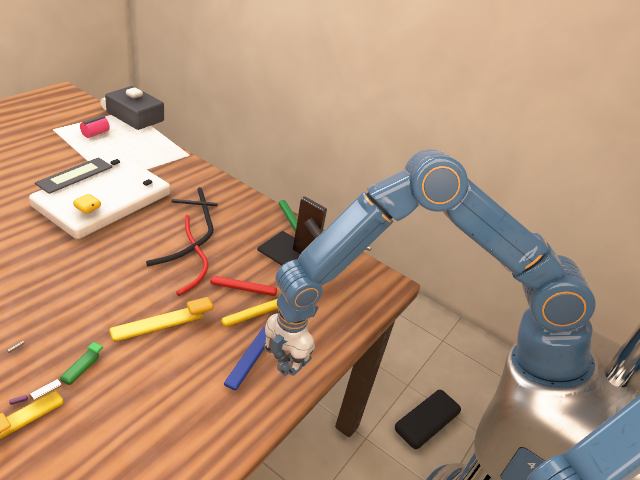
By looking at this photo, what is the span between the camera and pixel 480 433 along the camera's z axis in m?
1.211

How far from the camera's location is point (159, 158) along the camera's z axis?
1.924 m

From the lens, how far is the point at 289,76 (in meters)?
2.620

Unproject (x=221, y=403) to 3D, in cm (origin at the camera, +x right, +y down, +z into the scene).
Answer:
(-21.4, 35.5, 123.0)

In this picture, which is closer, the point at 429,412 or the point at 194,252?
the point at 194,252

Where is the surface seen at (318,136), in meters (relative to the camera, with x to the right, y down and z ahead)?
(-0.007, -0.489, 2.676)

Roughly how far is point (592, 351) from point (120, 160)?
1.445 metres

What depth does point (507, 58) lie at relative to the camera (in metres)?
2.003

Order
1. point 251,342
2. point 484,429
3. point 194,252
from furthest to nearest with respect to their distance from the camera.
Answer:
point 194,252
point 251,342
point 484,429

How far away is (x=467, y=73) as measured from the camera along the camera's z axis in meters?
2.113

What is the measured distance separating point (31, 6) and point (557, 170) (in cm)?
242.4

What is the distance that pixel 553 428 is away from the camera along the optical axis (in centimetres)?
105.9

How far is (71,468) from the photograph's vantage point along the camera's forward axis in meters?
1.072

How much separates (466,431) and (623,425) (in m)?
1.563

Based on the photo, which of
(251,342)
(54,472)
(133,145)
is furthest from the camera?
(133,145)

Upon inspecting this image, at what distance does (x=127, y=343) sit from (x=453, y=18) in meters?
1.582

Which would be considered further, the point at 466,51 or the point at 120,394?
the point at 466,51

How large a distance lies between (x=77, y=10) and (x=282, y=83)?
1.122 meters

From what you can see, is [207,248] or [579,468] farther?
[207,248]

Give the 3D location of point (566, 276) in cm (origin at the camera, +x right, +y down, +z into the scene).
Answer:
(44.6, 6.6, 102.4)

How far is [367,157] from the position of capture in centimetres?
256.0

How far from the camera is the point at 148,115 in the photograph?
2.050 meters

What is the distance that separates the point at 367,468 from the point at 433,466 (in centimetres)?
24.4
